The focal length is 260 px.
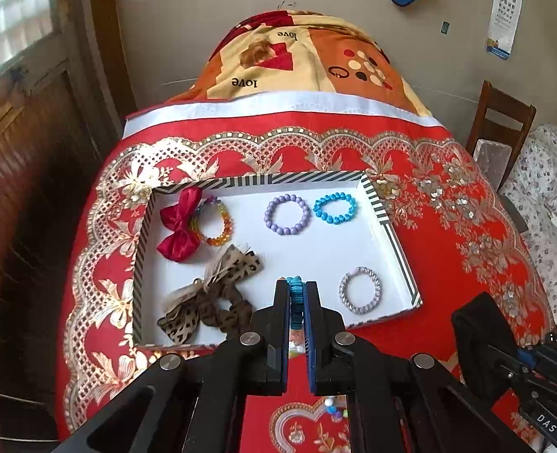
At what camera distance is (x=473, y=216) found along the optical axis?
395mm

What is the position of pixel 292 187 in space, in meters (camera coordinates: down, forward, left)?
(-0.060, 0.390, -0.021)

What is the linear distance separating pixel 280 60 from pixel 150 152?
327mm

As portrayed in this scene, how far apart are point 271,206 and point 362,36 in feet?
1.953

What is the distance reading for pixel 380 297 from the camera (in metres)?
0.294

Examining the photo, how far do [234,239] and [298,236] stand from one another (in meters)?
0.086

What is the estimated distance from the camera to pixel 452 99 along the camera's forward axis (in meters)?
0.781

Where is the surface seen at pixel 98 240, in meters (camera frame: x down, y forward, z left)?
(0.021, 0.330, 0.282)

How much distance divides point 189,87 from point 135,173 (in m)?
0.447

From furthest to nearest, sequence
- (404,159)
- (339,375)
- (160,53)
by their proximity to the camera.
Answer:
(160,53)
(404,159)
(339,375)

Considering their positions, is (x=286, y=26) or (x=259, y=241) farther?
(x=286, y=26)

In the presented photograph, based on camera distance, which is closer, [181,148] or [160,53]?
[181,148]

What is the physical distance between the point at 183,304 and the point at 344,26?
75.6 cm

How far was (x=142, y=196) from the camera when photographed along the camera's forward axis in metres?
0.384

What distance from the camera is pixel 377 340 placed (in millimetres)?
267

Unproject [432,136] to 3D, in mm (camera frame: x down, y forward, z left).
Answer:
(-210, 492, -351)

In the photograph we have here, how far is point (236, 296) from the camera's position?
276mm

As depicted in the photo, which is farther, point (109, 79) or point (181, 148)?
point (109, 79)

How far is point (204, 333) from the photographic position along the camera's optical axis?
264 mm

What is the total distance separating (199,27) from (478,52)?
0.989 metres

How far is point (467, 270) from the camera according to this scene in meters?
0.325

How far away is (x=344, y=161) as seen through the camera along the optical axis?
17.38 inches

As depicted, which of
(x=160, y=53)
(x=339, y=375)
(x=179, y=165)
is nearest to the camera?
(x=339, y=375)
